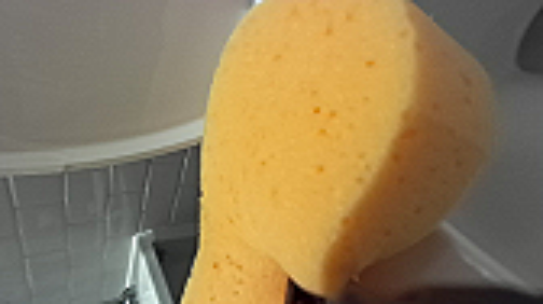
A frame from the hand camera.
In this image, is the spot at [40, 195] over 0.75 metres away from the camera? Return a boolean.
false
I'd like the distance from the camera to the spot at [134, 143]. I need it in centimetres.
about 22.8 centimetres
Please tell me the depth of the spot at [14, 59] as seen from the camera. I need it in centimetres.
about 17.8 centimetres
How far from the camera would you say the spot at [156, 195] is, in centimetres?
about 69.6 centimetres
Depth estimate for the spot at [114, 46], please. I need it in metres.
about 0.197 metres
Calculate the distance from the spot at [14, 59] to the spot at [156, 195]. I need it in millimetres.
about 552 millimetres
